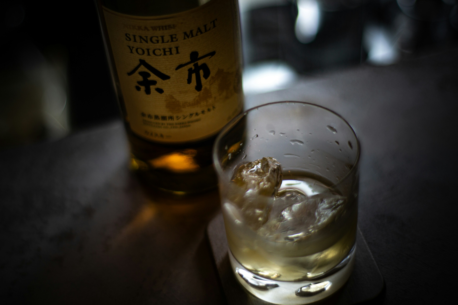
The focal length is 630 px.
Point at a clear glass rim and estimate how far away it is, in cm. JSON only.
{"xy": [282, 102], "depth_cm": 37.9}
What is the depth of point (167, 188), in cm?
46.3
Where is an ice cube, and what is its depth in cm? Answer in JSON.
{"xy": [303, 217], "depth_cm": 33.7}
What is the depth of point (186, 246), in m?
0.422
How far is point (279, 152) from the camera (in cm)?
40.8
